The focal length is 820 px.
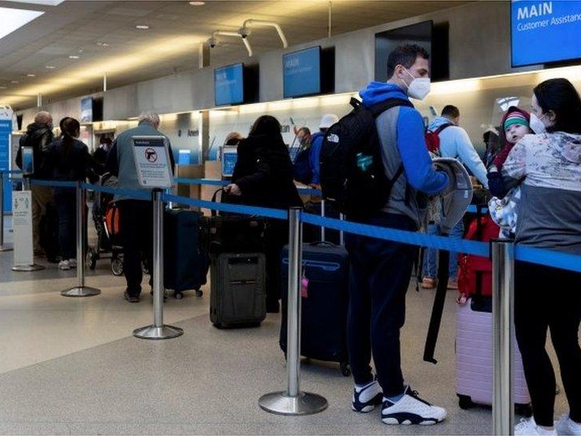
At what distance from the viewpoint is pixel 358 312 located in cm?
377

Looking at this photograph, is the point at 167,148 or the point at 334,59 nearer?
the point at 167,148

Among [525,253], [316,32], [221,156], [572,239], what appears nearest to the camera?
[525,253]

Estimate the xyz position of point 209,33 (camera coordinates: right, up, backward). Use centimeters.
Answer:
(-136, 308, -1371)

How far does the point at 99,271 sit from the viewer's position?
8.67 metres

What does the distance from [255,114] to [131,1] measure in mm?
3455

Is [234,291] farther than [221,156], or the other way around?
[221,156]

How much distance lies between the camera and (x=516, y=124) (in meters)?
3.57

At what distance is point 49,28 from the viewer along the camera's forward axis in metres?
12.8

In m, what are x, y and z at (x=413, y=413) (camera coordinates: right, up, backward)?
(0.54, -0.86, -3.61)

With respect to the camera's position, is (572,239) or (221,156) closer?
(572,239)

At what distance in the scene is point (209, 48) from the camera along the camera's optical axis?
14.9 metres

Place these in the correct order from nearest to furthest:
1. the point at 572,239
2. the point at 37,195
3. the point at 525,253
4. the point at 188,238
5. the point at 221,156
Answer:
the point at 525,253, the point at 572,239, the point at 188,238, the point at 37,195, the point at 221,156

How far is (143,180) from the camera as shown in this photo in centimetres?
557

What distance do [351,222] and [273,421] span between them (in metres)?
0.98

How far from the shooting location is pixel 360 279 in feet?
12.2

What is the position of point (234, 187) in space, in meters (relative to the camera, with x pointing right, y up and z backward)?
(-0.40, 0.22, -5.90)

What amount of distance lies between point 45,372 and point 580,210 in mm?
2956

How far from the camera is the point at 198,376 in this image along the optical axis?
174 inches

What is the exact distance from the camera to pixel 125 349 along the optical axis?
5.05 m

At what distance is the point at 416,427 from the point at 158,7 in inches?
350

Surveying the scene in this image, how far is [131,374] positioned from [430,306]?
298 cm

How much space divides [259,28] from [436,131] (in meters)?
7.04
